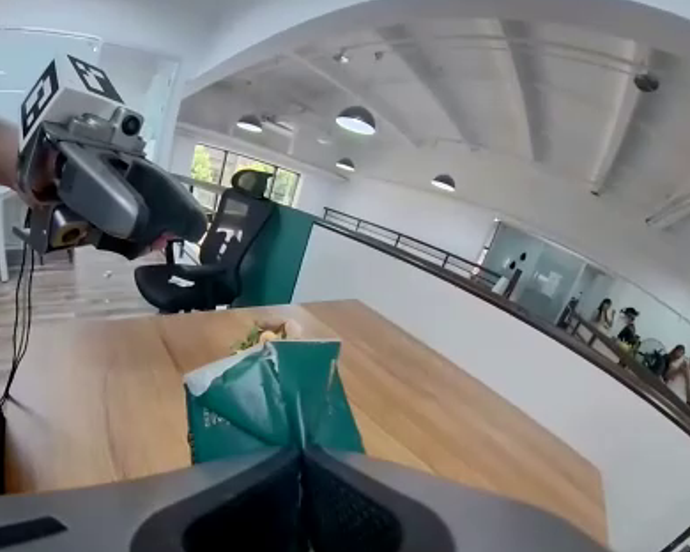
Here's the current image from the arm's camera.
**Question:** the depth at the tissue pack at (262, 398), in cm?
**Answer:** Around 10.4 cm.

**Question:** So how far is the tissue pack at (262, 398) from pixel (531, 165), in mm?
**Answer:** Around 6409 mm.

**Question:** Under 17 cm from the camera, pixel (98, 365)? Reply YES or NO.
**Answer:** NO.

